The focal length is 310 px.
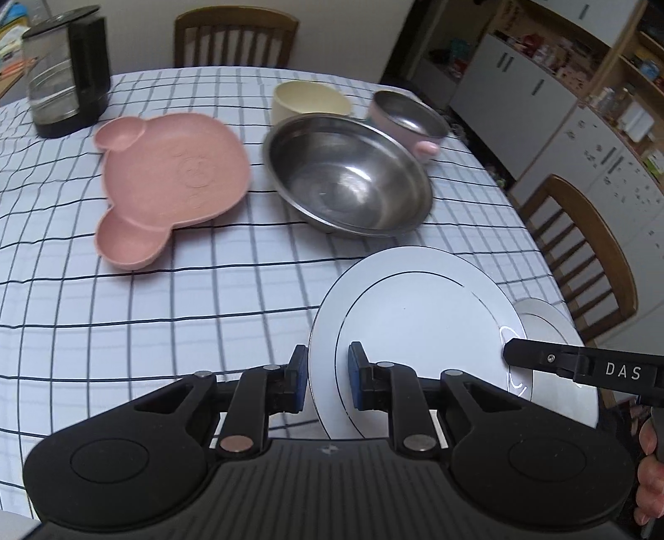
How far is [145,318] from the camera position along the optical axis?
218 millimetres

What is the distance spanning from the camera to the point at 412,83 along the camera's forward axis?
2.695 m

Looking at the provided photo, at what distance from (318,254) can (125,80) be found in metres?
0.510

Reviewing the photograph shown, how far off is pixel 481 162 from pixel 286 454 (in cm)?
258.5

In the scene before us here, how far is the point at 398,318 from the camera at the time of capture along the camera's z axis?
7.11 inches

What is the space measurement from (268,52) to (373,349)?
1234 mm

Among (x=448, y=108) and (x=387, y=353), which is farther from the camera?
(x=448, y=108)

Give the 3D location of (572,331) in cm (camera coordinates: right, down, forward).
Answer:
(31.2, 7.8, 31.0)

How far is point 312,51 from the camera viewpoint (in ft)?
3.445

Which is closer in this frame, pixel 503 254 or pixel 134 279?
pixel 134 279

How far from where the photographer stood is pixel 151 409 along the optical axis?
0.232 ft

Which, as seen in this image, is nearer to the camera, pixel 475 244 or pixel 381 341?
pixel 381 341

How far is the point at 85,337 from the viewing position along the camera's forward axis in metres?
0.191

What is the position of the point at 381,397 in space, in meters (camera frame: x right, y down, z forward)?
(0.017, 0.043, 0.099)

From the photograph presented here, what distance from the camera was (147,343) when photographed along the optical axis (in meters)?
0.208

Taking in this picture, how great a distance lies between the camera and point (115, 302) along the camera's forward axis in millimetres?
216

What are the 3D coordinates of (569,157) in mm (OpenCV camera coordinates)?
(1478, -708, 1434)

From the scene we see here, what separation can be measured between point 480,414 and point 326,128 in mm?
358

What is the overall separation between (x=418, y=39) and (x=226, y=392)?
3392mm

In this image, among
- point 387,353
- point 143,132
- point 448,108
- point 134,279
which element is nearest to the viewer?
point 387,353

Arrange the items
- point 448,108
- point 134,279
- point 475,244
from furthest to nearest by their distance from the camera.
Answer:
1. point 448,108
2. point 475,244
3. point 134,279

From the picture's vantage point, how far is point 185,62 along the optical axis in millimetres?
868

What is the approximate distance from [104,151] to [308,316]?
300mm
